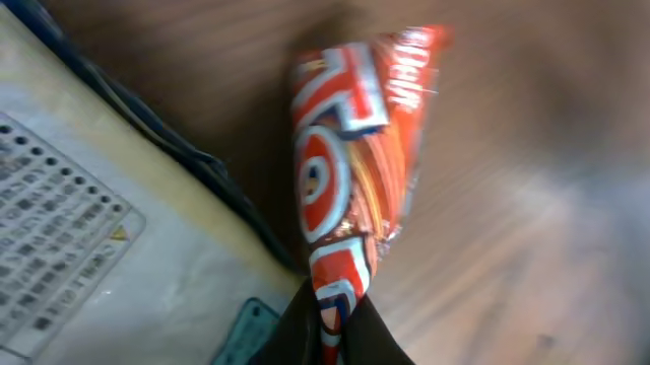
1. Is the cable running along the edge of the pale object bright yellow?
No, the cable is dark, close to black.
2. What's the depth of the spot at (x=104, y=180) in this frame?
About 7.2 cm from the camera.
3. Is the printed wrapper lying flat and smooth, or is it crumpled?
The wrapper is crumpled.
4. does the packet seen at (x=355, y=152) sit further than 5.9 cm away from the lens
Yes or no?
Yes
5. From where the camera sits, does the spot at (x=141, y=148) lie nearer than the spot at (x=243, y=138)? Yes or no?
Yes
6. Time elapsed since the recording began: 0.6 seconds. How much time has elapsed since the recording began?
The elapsed time is 0.6 seconds.
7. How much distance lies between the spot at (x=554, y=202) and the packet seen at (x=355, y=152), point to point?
Approximately 17.7 cm.
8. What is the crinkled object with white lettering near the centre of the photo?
It appears to be a packet or wrapper made of flexible material.
